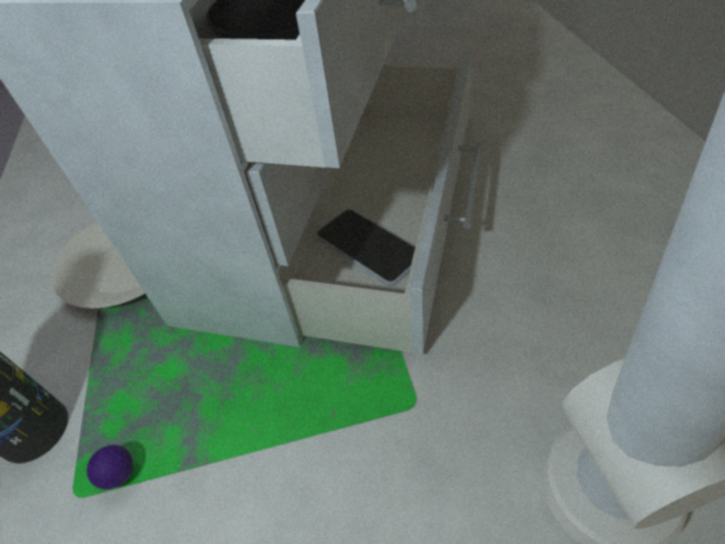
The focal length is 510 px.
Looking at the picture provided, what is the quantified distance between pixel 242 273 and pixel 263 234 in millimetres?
69

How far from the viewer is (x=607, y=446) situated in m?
0.367

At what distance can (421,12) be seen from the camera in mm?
1198

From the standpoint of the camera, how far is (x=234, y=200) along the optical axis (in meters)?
0.442

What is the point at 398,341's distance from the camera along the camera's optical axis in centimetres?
57.5

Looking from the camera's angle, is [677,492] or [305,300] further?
[305,300]

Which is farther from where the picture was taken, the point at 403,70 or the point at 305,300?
the point at 403,70

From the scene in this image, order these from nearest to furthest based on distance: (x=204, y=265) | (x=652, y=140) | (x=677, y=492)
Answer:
(x=677, y=492) → (x=204, y=265) → (x=652, y=140)

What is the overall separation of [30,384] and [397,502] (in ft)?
1.298

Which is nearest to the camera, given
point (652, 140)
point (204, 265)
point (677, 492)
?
point (677, 492)

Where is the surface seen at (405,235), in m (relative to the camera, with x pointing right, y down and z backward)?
(0.060, -0.051, -0.706)

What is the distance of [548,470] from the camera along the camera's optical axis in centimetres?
46.4

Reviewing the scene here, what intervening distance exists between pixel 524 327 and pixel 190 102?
43.7 cm

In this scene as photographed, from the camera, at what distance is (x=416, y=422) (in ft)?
1.766

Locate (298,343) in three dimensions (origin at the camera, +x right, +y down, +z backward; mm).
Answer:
(-77, 85, -608)

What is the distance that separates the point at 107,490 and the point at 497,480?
1.297 feet

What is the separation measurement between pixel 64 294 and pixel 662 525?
0.721 meters

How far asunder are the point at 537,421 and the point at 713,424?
0.260 metres

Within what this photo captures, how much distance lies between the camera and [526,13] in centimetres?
114.3

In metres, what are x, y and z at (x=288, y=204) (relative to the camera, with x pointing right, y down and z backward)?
(-0.072, -0.066, -0.496)

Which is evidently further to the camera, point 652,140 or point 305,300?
point 652,140

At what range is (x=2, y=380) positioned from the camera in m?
0.487

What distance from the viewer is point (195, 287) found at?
568 mm
